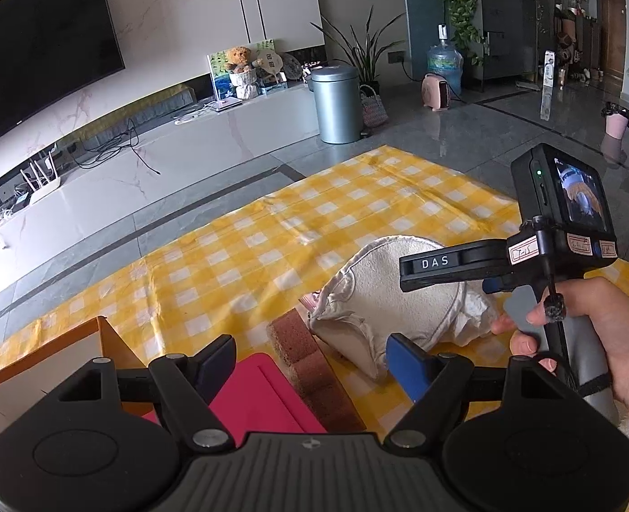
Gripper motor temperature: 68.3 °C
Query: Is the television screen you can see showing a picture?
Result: No, it's dark.
Query: which is deeper pixel [505, 32] or the spot seen at [102, 334]
Result: Pixel [505, 32].
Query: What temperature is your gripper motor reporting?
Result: 68.3 °C
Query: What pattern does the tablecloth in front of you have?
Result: It has a yellow and white checked pattern.
Query: the brown sponge block seen at [310, 365] further than 15 cm from cam
Reply YES or NO.
Result: YES.
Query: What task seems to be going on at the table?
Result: Someone holding a hand-held gripper device seems to be handling a whitish cloth item on the table.
